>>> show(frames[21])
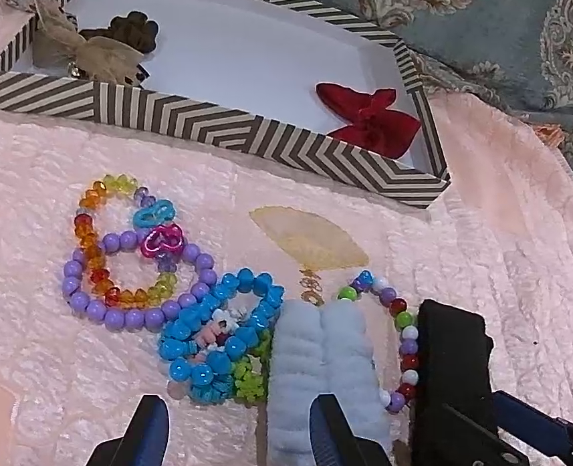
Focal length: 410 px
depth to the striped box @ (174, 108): 239 mm
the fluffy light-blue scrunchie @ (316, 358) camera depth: 163 mm
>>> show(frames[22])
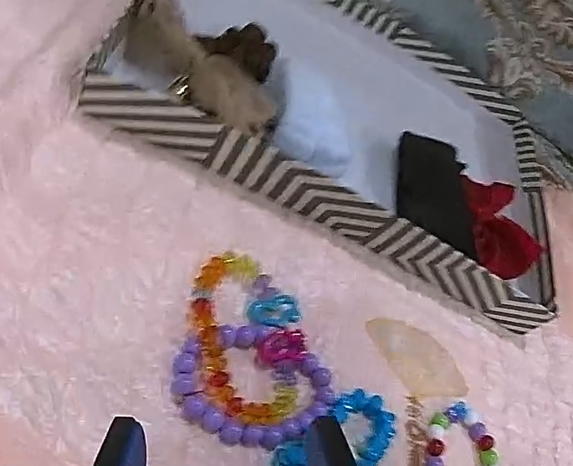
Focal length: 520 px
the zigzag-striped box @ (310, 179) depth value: 270 mm
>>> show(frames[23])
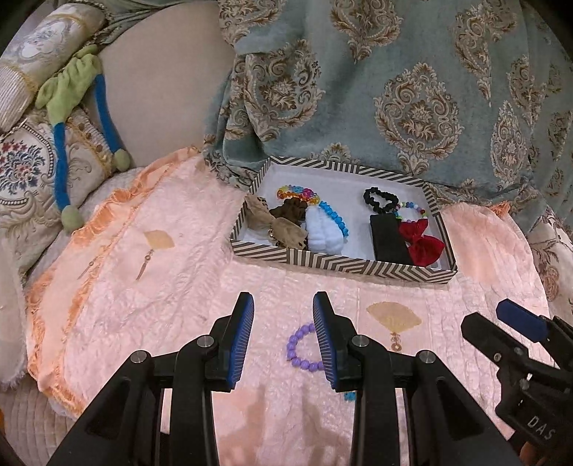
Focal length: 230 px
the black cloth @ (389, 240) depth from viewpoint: 300 mm
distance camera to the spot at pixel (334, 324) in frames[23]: 90 mm
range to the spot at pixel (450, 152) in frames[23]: 382 mm
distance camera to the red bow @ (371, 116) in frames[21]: 313 mm
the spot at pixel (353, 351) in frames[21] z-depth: 169 mm
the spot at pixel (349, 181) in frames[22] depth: 329 mm
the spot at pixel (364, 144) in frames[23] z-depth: 417 mm
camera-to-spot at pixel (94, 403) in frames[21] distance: 145 mm
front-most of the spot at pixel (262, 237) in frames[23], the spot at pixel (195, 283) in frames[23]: the spot at pixel (195, 283) in frames[23]
